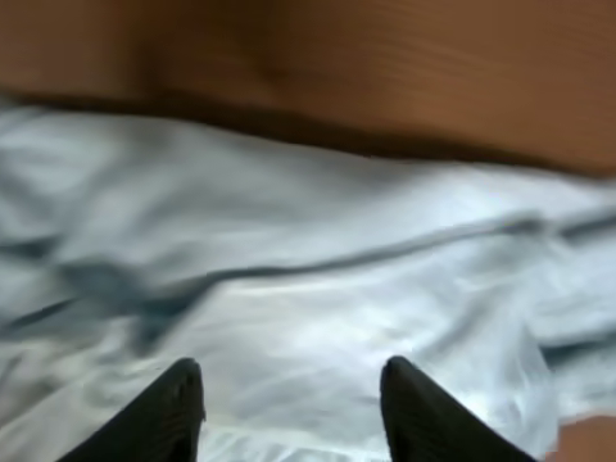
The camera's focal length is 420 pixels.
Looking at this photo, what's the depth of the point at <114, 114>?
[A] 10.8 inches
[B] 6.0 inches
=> B
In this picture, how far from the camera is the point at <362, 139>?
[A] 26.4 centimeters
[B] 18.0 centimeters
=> B
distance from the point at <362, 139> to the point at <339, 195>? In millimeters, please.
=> 26 millimeters
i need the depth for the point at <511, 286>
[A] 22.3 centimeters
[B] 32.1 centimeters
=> A
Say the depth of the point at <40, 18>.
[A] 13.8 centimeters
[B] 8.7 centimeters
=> A
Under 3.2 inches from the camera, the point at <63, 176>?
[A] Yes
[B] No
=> B
